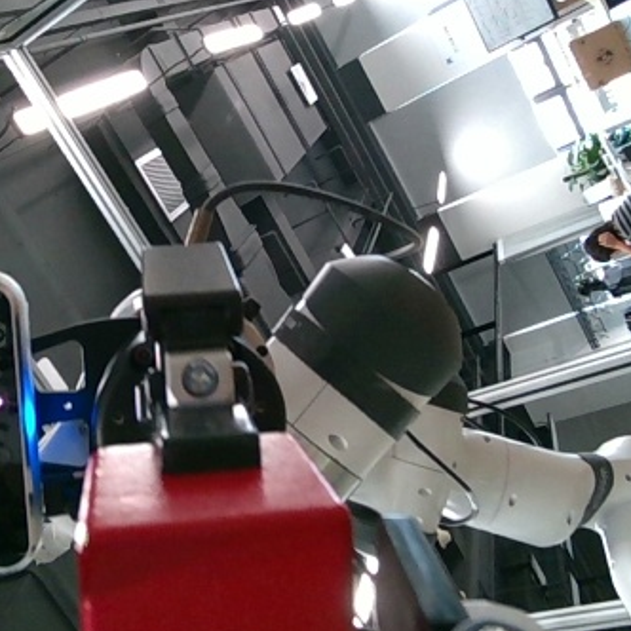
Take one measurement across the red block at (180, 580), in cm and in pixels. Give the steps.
Real size ≈ 4.1 cm
Edges: (82, 585), (350, 572)
Size in the image = √((350 − 82)² + (585 − 572)²) = 268 px
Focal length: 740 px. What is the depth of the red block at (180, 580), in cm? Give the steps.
Depth = focal length × real size / size in the image = 740 × 4.1 / 268 = 11.3 cm
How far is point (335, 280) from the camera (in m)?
0.36
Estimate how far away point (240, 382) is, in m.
0.17
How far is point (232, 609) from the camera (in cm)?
11.3
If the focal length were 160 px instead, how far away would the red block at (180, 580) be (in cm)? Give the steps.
Depth = focal length × real size / size in the image = 160 × 4.1 / 268 = 2.4 cm
